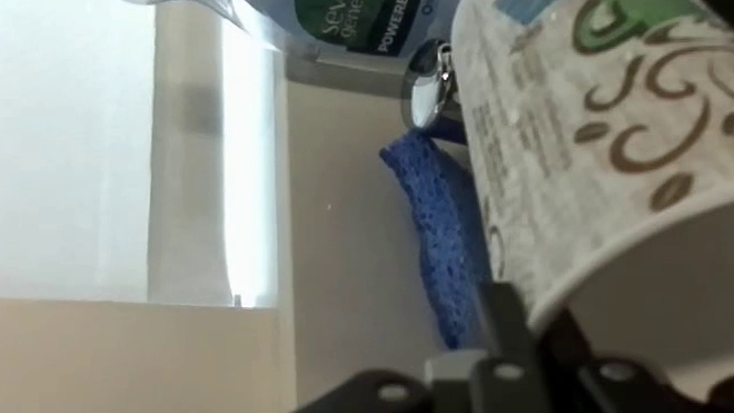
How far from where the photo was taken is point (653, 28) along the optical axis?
0.164m

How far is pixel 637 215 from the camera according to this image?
0.134 metres

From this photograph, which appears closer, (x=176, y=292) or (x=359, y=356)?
(x=359, y=356)

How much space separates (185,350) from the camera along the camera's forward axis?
0.351 m

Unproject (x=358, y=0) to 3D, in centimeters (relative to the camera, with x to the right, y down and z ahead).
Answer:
(-0.4, -9.0, 36.5)

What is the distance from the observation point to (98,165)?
1.457ft

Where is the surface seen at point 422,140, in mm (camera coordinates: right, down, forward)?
(23, -28, 349)

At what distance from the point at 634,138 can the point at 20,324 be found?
0.901 feet

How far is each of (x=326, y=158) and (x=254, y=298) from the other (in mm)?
83

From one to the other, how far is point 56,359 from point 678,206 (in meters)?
0.277

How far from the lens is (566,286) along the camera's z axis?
0.464ft

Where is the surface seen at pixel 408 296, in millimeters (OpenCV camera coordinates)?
(19, 42, 374)

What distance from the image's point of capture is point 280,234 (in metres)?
0.382

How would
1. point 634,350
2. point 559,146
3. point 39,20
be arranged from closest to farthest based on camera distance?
point 559,146 < point 634,350 < point 39,20

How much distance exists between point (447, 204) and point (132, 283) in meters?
0.182

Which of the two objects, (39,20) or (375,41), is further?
(39,20)

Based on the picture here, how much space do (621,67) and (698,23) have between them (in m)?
0.021

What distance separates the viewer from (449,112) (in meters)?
0.341

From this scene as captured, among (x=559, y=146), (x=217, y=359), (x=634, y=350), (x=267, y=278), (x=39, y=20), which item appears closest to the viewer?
(x=559, y=146)

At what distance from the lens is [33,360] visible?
1.083ft

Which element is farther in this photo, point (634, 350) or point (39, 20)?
point (39, 20)

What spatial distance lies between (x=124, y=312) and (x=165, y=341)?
22 millimetres

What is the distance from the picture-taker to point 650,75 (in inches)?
6.05
